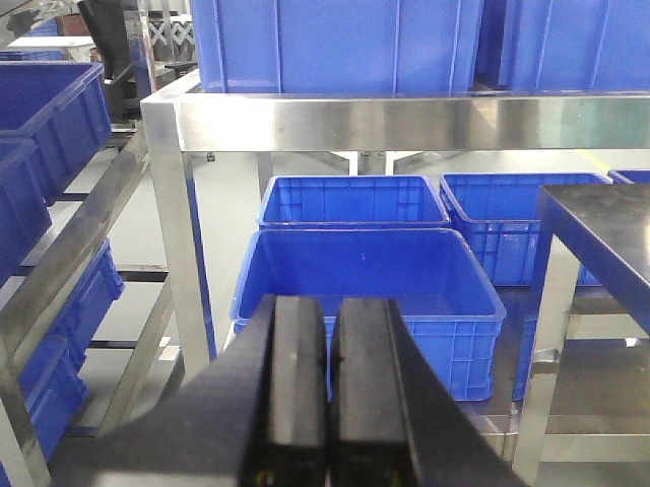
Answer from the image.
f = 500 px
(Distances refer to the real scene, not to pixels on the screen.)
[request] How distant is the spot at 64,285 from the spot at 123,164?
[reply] Roughly 31.7 cm
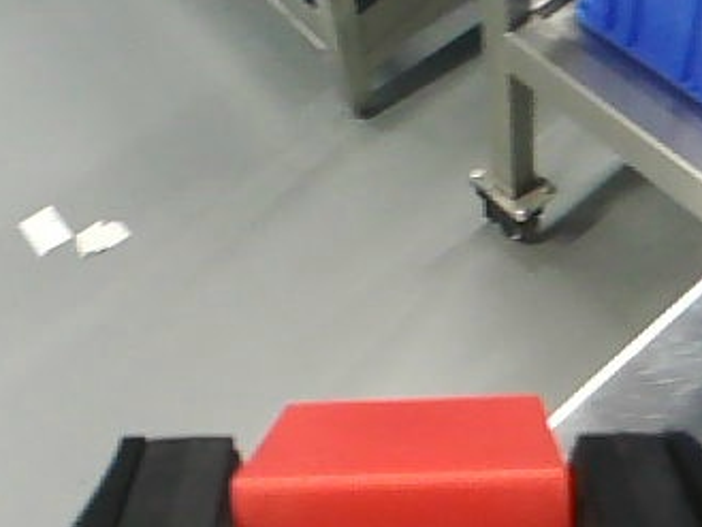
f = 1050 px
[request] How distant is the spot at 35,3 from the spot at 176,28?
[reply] Roughly 25.3 cm
